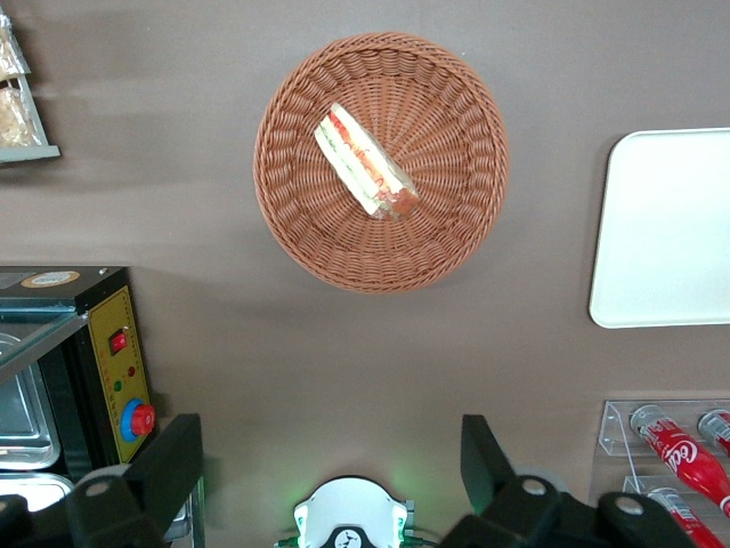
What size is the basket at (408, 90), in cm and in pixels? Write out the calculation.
Actual size: about 29.2 cm
Opposite edges: (380, 33), (380, 292)
Size in the image = 292 - 33 = 259 px
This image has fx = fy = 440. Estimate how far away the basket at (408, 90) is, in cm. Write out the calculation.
Depth = focal length * actual size / size in the image = 440 * 29.2 / 259 = 49.6 cm
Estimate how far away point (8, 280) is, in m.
0.552
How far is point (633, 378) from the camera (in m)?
0.667
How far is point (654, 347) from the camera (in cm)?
64.9
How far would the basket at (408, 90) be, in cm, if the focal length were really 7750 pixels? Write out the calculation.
Depth = focal length * actual size / size in the image = 7750 * 29.2 / 259 = 873.7 cm
